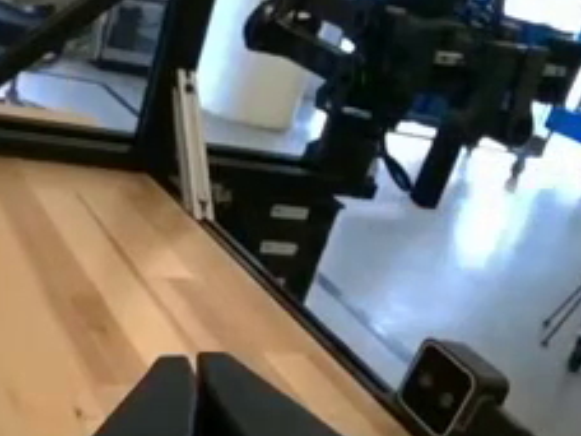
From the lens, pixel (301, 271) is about 0.984 m away.
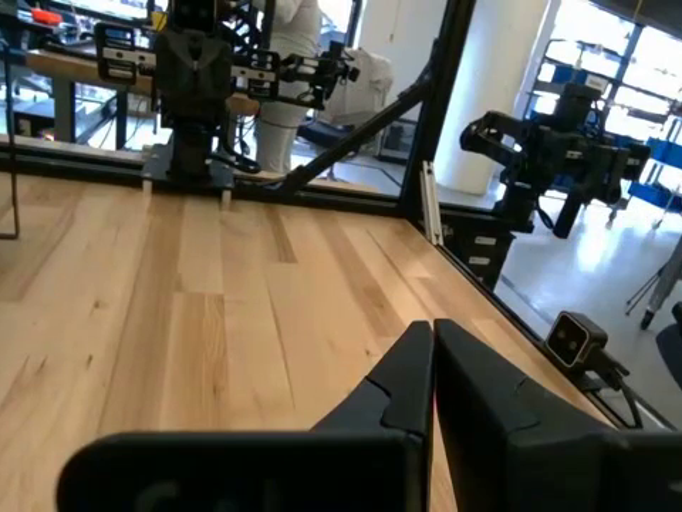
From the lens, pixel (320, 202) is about 0.777 m away.
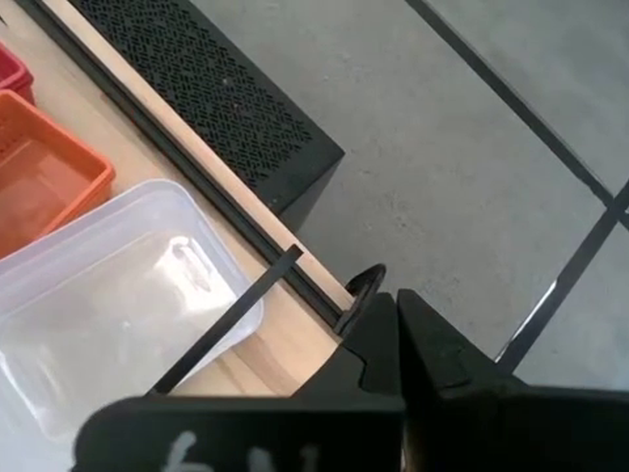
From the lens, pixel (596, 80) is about 1.865 m away.
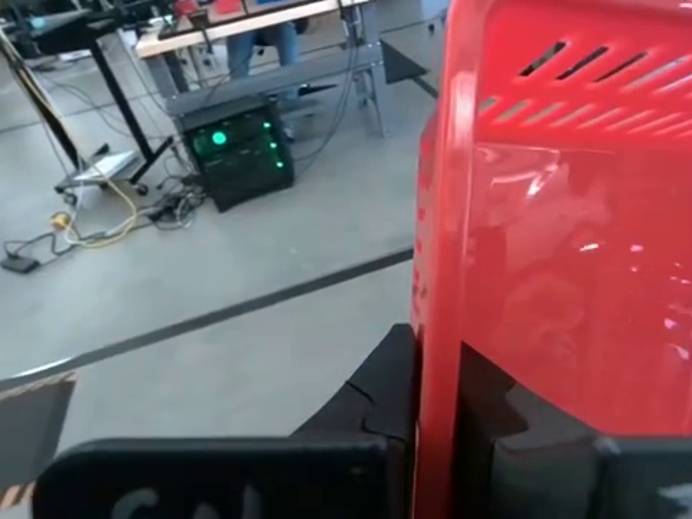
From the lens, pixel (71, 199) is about 3.109 m away.
